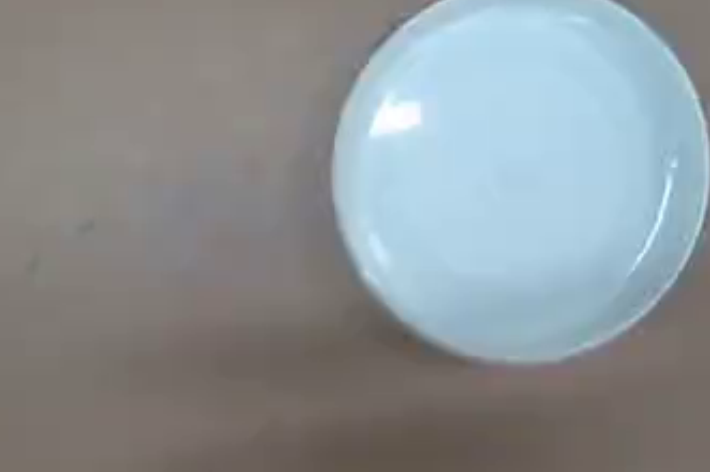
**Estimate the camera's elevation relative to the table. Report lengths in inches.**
16.5

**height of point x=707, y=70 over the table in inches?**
0.0

